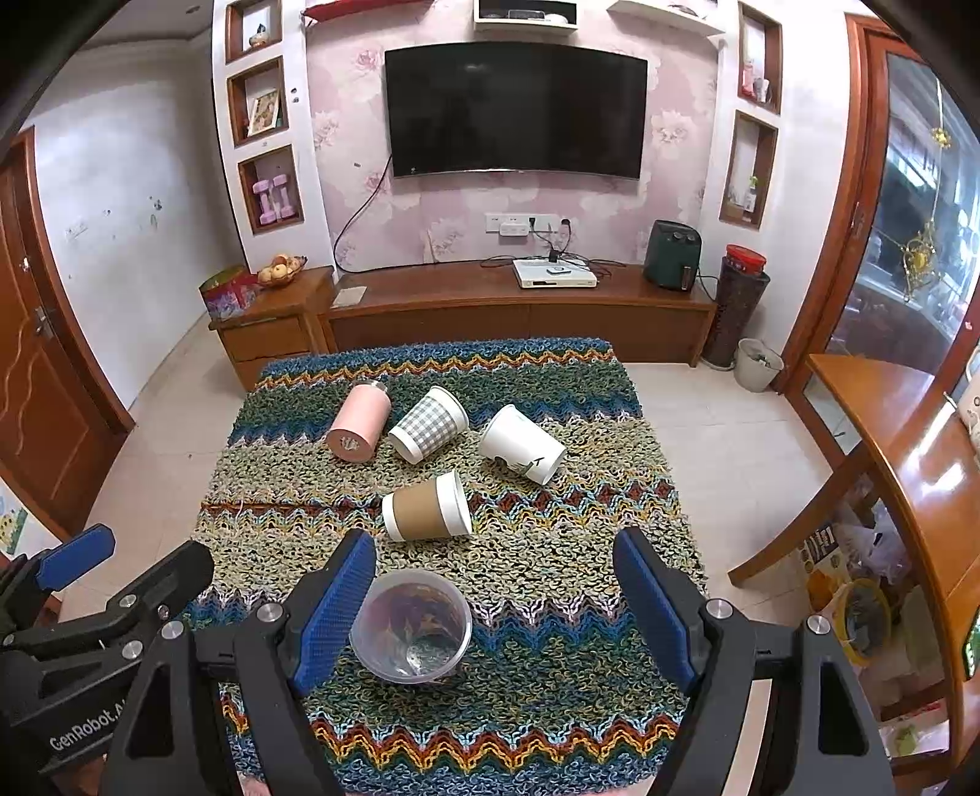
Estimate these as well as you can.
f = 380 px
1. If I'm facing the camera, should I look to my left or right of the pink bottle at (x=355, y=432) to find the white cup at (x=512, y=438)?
left
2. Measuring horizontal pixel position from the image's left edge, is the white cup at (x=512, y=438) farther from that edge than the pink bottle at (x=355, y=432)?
yes
